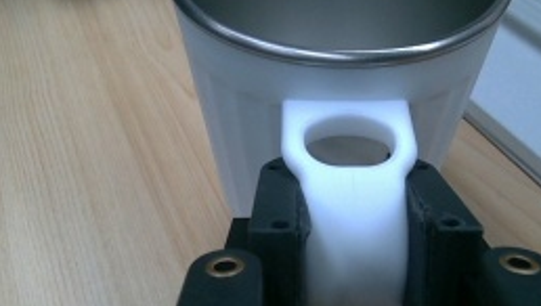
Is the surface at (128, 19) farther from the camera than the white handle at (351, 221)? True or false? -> True.
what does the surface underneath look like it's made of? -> Wood or wood-look laminate
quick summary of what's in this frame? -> A pale cup-like container with a shiny rim stands on a wood-grain surface, with a white piece with an oval hole between black gripper parts in front of it.
